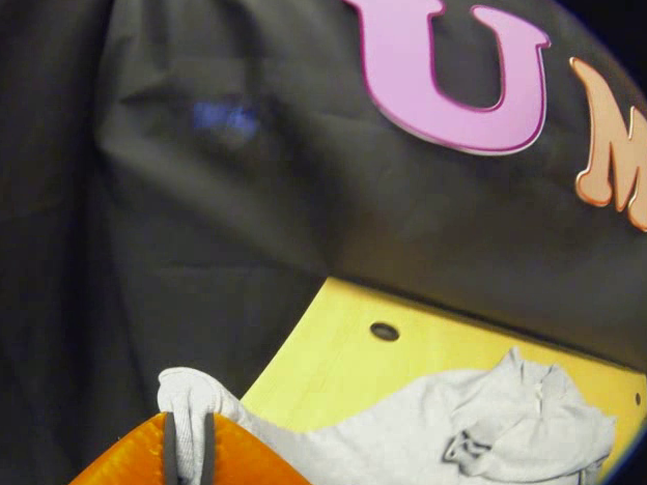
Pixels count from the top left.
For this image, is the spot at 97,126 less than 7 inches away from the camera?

No.

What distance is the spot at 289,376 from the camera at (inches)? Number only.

16.4

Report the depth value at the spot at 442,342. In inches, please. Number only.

22.2

